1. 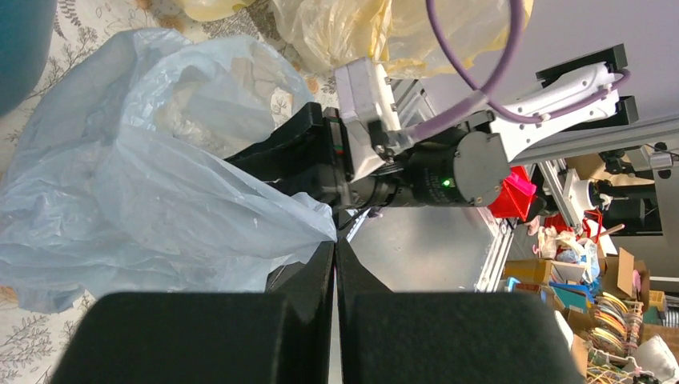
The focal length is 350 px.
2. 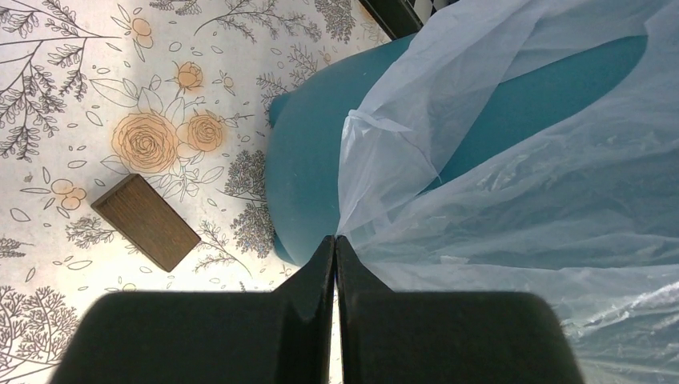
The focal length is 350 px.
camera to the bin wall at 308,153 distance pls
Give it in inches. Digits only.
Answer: 8.6
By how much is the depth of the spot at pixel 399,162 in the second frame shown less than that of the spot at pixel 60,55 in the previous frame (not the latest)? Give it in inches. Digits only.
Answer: 8.0
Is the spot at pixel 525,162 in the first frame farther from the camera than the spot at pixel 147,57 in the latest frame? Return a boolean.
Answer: True
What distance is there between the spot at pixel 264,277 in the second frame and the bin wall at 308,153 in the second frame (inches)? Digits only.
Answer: 5.1
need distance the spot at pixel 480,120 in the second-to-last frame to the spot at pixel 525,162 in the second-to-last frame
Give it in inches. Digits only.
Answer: 22.6
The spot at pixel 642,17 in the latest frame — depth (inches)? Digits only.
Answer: 4.7
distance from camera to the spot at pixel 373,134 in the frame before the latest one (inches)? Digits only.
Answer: 8.2
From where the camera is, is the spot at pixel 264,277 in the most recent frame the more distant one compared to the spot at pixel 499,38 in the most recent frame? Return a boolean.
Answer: True
